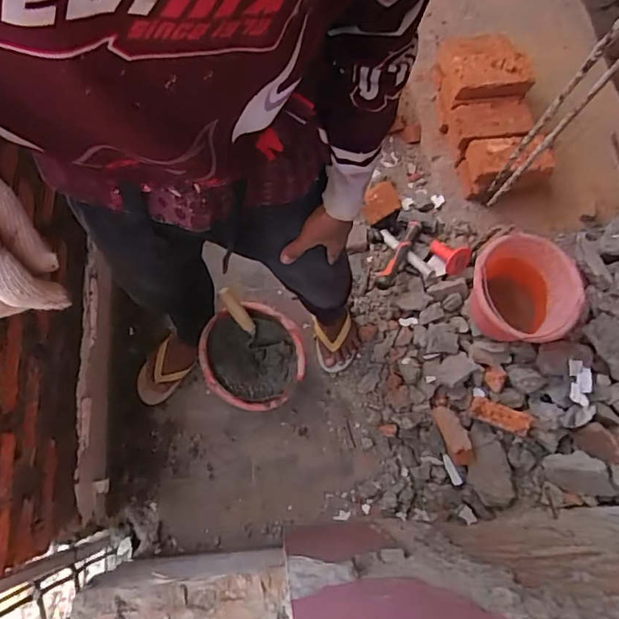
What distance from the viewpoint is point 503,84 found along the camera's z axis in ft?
4.581

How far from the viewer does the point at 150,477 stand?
1291 millimetres

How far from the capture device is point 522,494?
4.139 feet

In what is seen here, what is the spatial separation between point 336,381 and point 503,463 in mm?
439

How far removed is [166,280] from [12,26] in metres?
1.136

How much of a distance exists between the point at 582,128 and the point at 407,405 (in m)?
1.044

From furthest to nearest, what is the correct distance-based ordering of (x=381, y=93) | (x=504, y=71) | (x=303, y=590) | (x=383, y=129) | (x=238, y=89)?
(x=504, y=71), (x=303, y=590), (x=383, y=129), (x=381, y=93), (x=238, y=89)

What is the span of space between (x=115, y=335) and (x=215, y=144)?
3.489ft

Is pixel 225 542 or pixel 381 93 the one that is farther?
pixel 225 542

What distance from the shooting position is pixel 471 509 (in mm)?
1231

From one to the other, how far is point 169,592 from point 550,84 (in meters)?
1.799

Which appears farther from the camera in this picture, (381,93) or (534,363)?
(534,363)

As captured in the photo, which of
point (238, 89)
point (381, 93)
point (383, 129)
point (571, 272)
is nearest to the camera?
point (238, 89)

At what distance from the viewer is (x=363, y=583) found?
1.914 feet

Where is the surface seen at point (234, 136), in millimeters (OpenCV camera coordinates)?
(-64, -147, 424)

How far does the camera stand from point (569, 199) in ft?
5.043

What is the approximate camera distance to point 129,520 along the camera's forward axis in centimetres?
127.0

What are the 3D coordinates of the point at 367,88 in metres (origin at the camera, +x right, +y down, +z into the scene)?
(0.056, -0.213, 0.486)

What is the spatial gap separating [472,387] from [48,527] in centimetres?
99.1

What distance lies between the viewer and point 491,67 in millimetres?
1393

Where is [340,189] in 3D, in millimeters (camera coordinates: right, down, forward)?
(35, -141, 592)

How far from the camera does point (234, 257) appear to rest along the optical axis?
4.677 ft

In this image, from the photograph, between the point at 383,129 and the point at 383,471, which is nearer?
the point at 383,129
